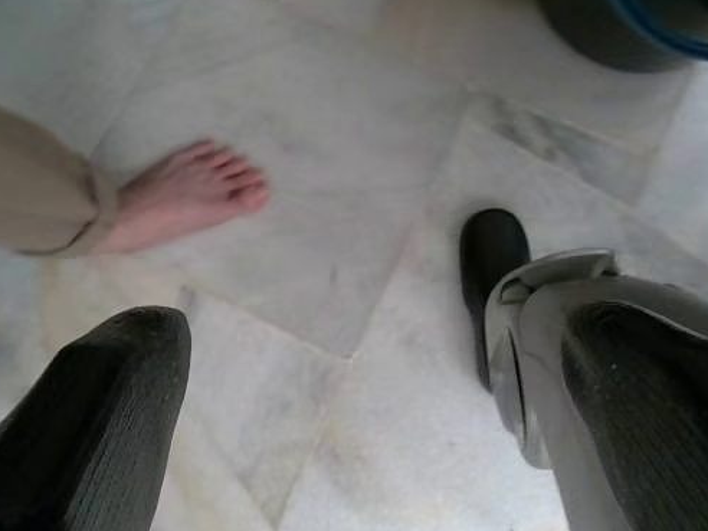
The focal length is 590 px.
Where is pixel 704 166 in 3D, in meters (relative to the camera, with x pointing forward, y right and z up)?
(0.599, 0.353, 0.100)

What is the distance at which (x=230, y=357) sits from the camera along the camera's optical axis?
0.65m

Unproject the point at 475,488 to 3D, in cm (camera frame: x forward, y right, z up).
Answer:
(62.9, 13.2, -24.4)

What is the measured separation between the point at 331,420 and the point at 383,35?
16.55 inches

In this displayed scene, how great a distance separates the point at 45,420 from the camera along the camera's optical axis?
6.2 centimetres

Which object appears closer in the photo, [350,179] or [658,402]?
[658,402]

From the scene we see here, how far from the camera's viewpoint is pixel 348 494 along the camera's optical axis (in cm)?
64.2

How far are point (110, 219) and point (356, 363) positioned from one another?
293mm

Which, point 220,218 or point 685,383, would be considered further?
point 220,218

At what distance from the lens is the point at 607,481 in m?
0.09

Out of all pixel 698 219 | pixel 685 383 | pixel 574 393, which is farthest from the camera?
pixel 698 219

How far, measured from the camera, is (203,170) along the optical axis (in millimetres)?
626

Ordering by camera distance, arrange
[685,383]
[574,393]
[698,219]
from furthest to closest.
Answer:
[698,219]
[574,393]
[685,383]

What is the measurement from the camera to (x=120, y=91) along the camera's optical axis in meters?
0.66

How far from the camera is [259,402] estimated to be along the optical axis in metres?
0.65

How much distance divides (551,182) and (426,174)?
0.13 metres

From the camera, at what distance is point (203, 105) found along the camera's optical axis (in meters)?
0.64

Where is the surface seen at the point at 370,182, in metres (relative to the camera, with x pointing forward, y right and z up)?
(0.628, 0.017, 0.088)

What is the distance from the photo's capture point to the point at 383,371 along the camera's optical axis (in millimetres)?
634

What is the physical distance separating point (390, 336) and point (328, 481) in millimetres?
179

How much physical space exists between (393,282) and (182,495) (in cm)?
34.8

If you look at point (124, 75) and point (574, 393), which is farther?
point (124, 75)
